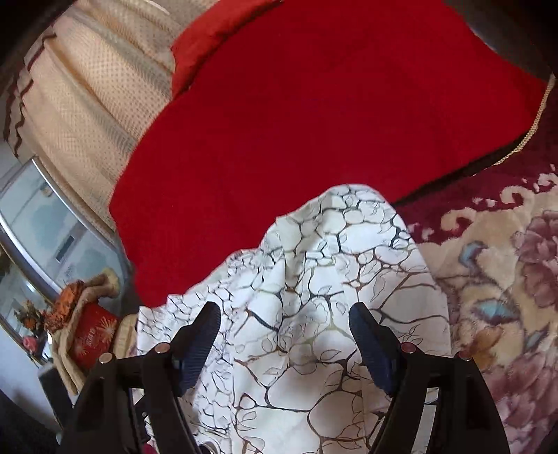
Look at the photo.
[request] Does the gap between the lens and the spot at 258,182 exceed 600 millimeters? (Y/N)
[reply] N
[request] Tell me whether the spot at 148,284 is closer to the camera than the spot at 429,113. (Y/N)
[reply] N
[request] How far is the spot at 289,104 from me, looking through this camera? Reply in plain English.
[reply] Approximately 342 millimeters.
